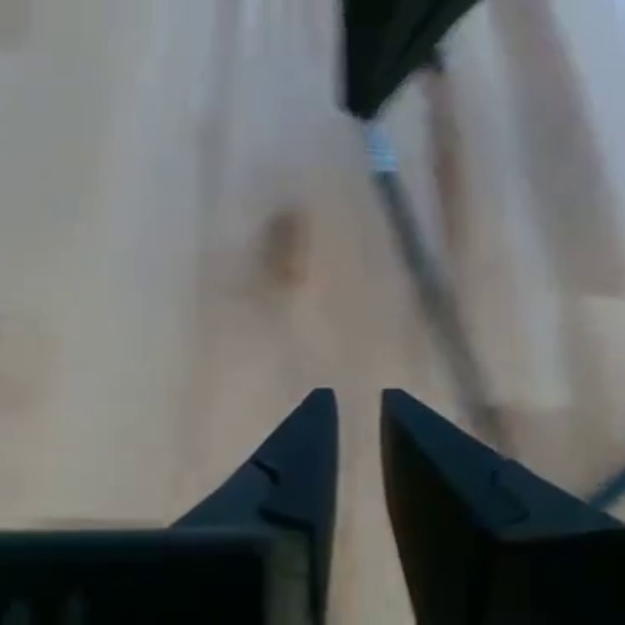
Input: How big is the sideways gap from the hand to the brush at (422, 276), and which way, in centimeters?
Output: 3.3 cm to the right
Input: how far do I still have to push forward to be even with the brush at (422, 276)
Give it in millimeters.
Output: ~117 mm
